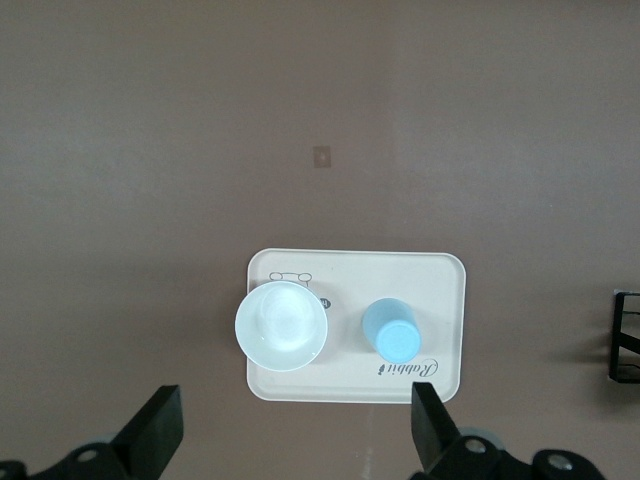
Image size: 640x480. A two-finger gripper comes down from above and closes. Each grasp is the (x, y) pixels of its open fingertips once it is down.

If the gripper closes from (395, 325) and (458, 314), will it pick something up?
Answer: No

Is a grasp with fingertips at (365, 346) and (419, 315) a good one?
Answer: Yes

